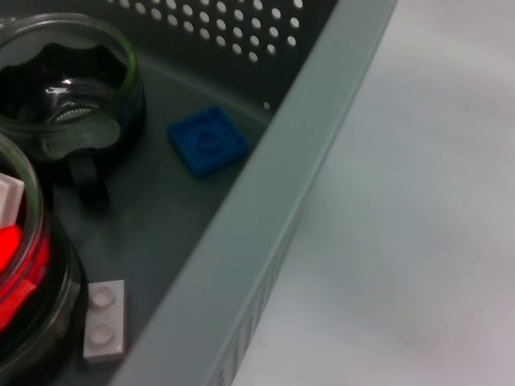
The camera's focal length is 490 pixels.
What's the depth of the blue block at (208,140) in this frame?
258 mm
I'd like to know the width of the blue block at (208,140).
34 mm
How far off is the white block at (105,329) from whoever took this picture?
202 mm
